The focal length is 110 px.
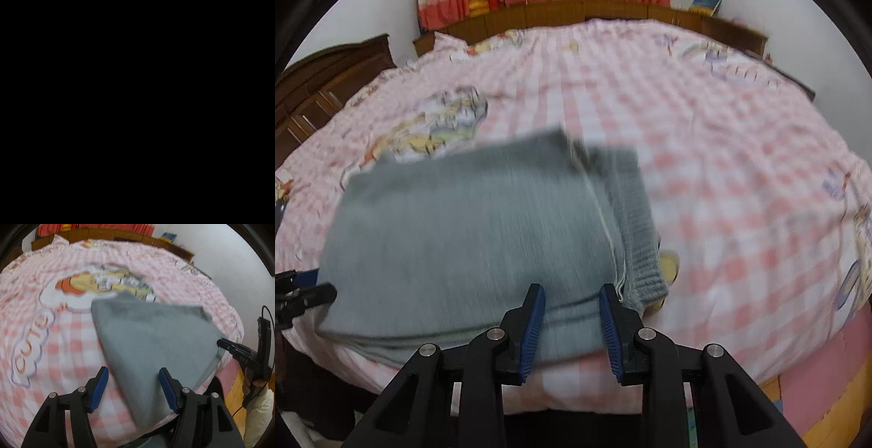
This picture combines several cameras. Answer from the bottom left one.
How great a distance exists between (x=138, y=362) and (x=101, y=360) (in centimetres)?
4.9

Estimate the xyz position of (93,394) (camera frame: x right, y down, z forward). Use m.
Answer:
(-0.033, 0.043, 0.075)

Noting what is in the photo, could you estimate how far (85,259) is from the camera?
307 millimetres

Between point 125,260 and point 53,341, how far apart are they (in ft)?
1.436

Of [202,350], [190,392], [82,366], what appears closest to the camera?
[190,392]

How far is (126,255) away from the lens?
40.8 centimetres

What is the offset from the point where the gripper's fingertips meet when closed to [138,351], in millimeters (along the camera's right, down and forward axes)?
(7, -21, 10)

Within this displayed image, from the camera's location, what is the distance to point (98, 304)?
0.156 meters

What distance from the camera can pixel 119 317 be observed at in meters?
0.159

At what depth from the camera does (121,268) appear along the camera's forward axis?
11.95 inches

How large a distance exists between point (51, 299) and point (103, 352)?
0.173 m

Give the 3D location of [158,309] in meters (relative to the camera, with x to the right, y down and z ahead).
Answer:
(0.050, -0.061, 0.194)

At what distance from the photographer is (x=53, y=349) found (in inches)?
4.48

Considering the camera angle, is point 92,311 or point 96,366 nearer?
point 96,366

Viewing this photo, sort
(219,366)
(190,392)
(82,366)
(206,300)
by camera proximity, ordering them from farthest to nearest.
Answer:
(206,300)
(219,366)
(82,366)
(190,392)

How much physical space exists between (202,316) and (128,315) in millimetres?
231

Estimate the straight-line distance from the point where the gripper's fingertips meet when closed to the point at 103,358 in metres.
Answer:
0.041

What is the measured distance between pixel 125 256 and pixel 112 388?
0.565 m

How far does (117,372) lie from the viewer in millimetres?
127

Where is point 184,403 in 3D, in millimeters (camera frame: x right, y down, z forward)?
(39, 47, 63)

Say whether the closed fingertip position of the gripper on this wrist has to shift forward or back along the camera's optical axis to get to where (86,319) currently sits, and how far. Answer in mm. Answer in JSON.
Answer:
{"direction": "forward", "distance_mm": 21}

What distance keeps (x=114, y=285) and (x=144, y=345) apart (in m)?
0.169

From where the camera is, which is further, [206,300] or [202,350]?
[206,300]

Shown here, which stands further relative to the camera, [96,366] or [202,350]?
[202,350]

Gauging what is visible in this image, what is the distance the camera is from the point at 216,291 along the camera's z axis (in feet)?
1.425

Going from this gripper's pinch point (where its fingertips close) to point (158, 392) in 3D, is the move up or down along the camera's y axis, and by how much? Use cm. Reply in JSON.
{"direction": "down", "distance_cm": 3.1}

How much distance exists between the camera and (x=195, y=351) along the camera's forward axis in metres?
0.182
